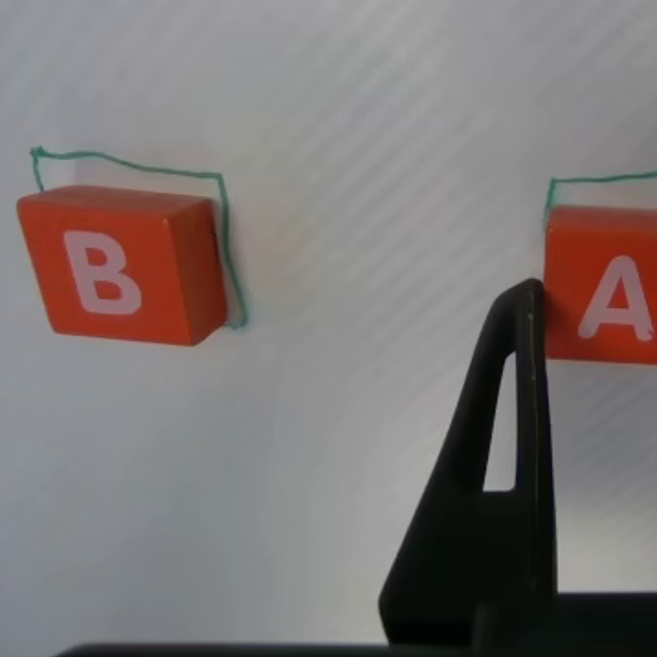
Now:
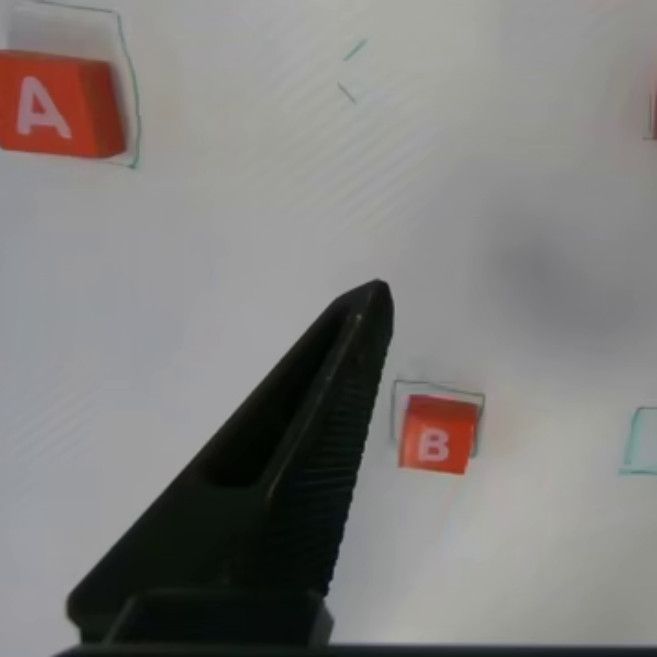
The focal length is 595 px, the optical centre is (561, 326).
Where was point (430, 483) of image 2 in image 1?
[181, 387]
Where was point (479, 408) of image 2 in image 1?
[217, 207]
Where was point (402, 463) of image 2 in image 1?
[57, 324]
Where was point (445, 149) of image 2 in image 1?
out of view
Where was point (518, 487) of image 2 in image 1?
[347, 387]
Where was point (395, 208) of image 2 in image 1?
out of view
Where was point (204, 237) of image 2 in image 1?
out of view
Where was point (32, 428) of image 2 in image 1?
out of view
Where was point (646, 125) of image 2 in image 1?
out of view
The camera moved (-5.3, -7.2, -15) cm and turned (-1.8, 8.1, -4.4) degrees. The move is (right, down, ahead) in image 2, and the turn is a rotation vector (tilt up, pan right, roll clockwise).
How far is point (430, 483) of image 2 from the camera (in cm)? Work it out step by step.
Match in image 1: (181, 387)
Lens distortion: small
With the camera's turn undone = (181, 387) rotated by (1.8, -8.1, 4.4) degrees = (48, 338)
Parallax in x = 48 - 430 = -382 px
Pixels from centre = 48 - 561 = -513 px
Depth = (focal length * move right - pixels from centre * move ahead) / parallax = (595 * (-5.3) - (-513) * (-15)) / (-382) = (-3153.5 - 7695) / (-382) = -10848.5 / (-382) = 28.4 cm
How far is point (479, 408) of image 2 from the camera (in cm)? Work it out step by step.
Match in image 1: (217, 207)
Lens distortion: small
With the camera's turn undone = (217, 207) rotated by (1.8, -8.1, 4.4) degrees = (103, 142)
Parallax in x = 103 - 479 = -376 px
Pixels from centre = 103 - 561 = -458 px
Depth = (focal length * move right - pixels from centre * move ahead) / parallax = (595 * (-5.3) - (-458) * (-15)) / (-376) = (-3153.5 - 6870) / (-376) = -10023.5 / (-376) = 26.7 cm
